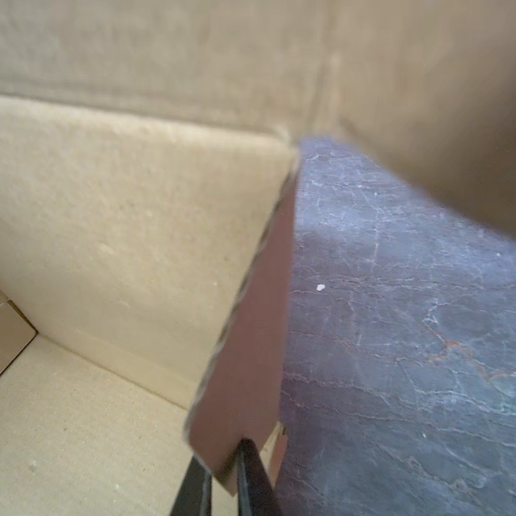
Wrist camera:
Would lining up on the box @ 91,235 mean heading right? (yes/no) No
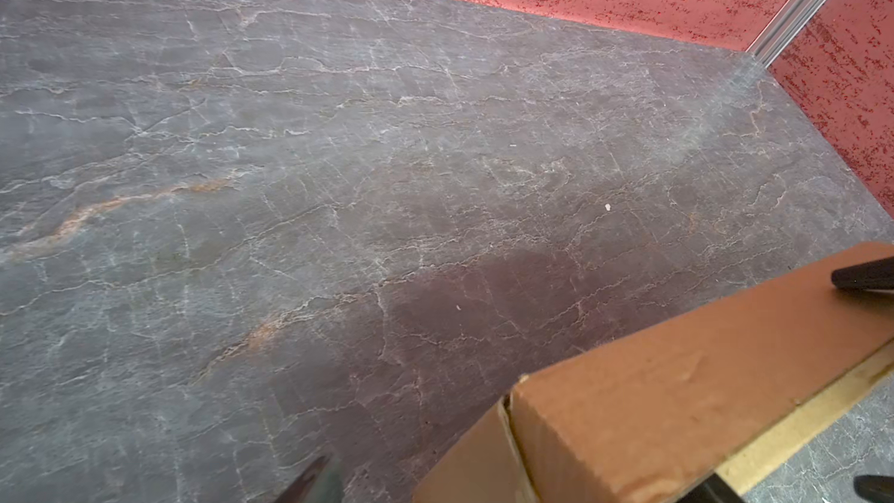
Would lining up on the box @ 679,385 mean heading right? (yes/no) Yes
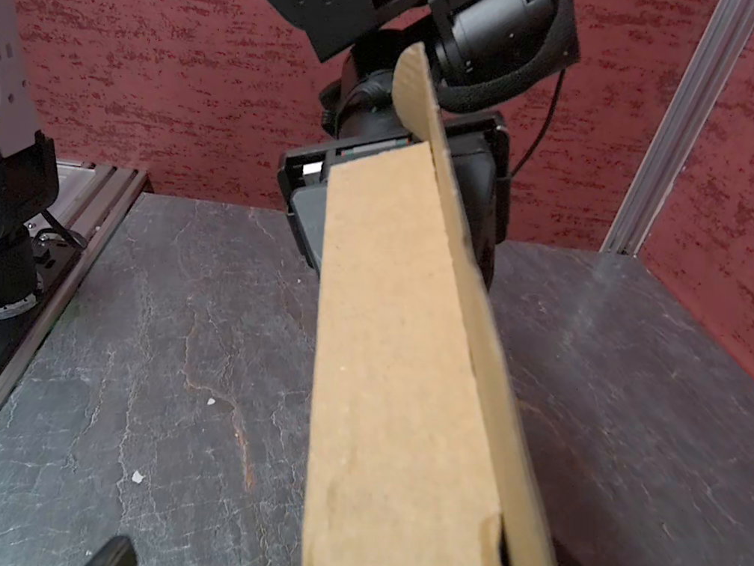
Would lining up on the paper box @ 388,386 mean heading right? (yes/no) Yes
